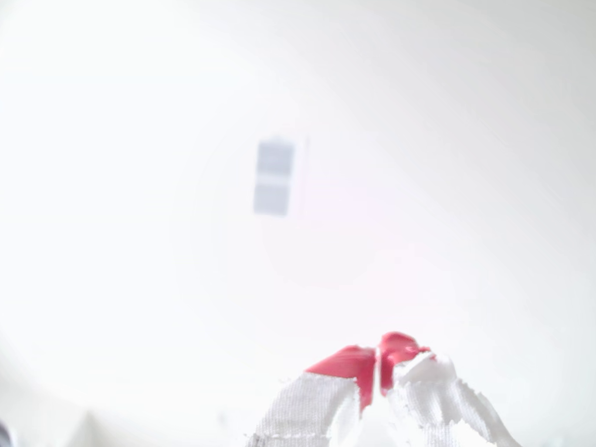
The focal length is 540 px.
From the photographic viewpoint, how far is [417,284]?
0.667m

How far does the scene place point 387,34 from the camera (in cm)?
57.8

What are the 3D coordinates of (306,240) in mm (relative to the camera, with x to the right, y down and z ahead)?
(10, 21, 666)

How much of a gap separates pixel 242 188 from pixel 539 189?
367 millimetres

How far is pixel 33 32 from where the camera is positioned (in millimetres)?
618

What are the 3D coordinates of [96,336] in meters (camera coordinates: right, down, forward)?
(-0.312, 0.172, 0.757)

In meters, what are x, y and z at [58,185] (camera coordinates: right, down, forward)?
(-0.339, -0.055, 0.683)

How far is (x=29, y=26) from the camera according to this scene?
2.019 feet

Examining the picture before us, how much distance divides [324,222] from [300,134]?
0.366 feet

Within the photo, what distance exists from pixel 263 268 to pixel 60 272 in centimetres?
31.8

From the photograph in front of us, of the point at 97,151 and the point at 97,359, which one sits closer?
the point at 97,151

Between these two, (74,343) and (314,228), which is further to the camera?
(74,343)

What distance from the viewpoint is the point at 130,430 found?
2.689 feet

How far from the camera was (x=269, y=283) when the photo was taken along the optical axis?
0.690m

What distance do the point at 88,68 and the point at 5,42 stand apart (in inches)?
6.75

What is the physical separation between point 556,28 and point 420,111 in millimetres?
209

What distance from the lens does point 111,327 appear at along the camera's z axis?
2.451 feet

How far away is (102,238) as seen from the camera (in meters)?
0.699

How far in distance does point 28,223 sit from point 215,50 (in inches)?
15.06

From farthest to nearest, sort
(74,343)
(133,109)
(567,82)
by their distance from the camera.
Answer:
(74,343) > (133,109) > (567,82)

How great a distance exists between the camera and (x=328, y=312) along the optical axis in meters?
0.694

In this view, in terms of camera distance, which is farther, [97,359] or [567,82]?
[97,359]

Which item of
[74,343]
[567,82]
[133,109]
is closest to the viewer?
[567,82]
